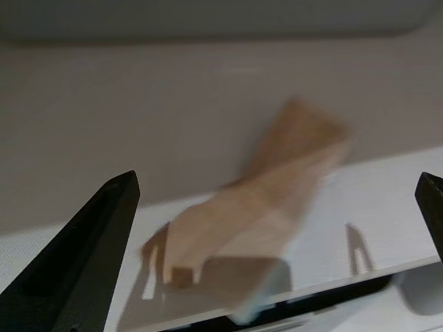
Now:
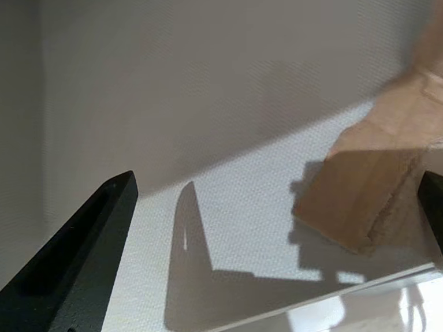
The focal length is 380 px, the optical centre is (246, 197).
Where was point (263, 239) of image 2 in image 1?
hidden
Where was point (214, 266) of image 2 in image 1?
hidden
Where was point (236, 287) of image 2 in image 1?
out of view
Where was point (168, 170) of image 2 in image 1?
out of view
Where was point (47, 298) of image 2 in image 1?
on the gripper
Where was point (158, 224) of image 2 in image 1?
out of view
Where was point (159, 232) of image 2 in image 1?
out of view
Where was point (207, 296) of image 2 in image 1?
out of view
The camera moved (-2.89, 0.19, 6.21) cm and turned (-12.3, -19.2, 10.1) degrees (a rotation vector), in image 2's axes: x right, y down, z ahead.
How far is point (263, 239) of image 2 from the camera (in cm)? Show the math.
Match in image 1: hidden, so can't triangulate
Estimated depth ≈ 16.7 cm
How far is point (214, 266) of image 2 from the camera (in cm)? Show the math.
Match in image 1: hidden, so can't triangulate
Estimated depth ≈ 17.2 cm
